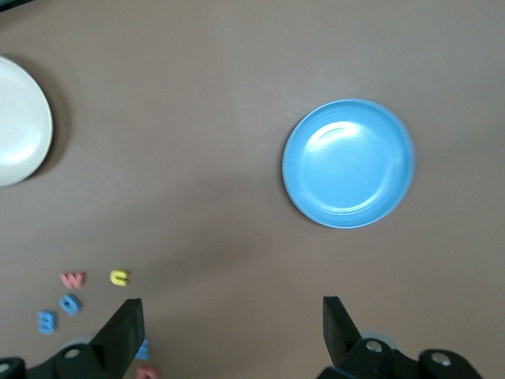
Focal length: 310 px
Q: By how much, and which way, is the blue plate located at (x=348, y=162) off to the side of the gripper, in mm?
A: 163 to the right
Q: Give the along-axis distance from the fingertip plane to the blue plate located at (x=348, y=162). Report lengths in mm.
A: 327
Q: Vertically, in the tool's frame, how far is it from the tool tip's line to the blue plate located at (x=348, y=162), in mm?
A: 67 up
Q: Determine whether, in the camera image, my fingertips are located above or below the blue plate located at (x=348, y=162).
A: below
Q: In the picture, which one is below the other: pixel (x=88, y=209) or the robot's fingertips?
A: the robot's fingertips
